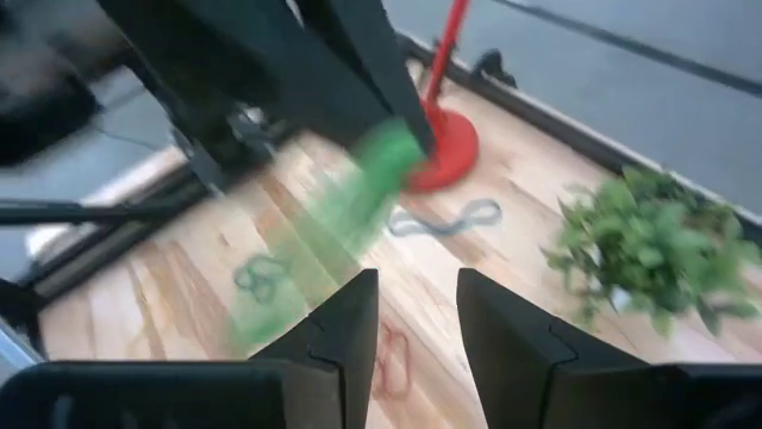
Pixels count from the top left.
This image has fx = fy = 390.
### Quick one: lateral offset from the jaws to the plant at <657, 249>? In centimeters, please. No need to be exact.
Right: 19 centimeters

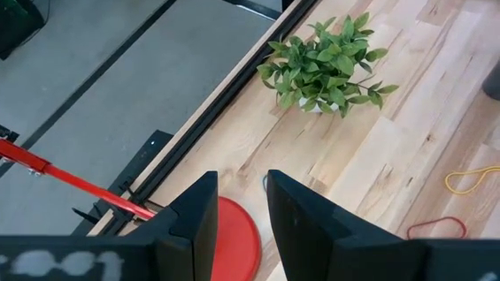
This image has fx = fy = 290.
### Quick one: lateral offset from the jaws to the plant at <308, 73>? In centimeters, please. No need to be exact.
Right: 11 centimeters

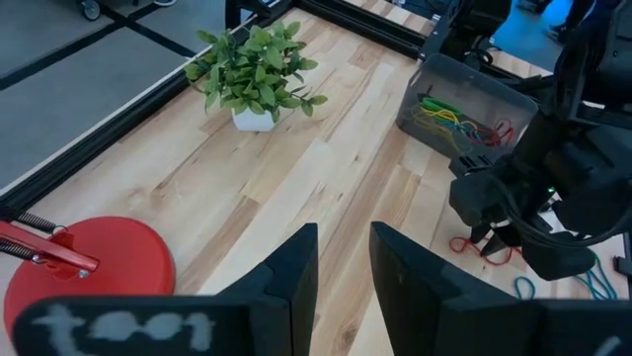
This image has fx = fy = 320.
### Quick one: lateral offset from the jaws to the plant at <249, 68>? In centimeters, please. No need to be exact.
Left: 9 centimeters

